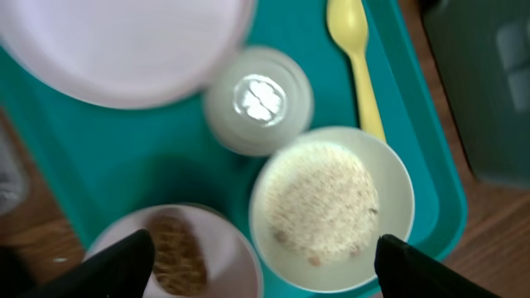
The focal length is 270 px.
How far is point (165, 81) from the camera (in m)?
0.210
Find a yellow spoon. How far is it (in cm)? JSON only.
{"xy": [346, 16], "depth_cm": 21.3}
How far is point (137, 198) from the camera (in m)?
0.221
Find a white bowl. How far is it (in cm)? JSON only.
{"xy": [339, 276], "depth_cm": 21.1}
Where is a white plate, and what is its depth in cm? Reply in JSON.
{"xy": [126, 53], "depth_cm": 20.7}
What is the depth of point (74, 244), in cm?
22.2
